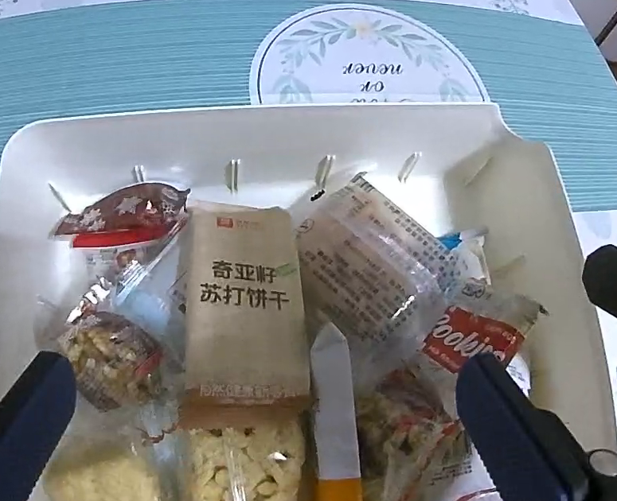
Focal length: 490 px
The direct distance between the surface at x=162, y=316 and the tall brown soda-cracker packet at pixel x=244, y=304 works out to 4.4cm.
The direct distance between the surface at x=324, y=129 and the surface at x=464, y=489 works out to 21.5cm.
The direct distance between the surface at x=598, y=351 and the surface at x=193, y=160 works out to 25.4cm.
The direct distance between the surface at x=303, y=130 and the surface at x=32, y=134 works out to 14.9cm.
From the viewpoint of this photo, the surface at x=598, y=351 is 23.1cm away.
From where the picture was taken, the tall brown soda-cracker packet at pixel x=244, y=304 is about 23.4cm away.
